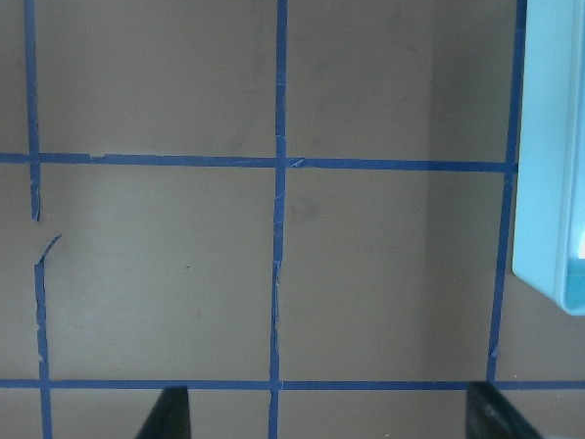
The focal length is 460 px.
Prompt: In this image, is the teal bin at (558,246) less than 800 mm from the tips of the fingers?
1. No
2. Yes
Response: 2. Yes

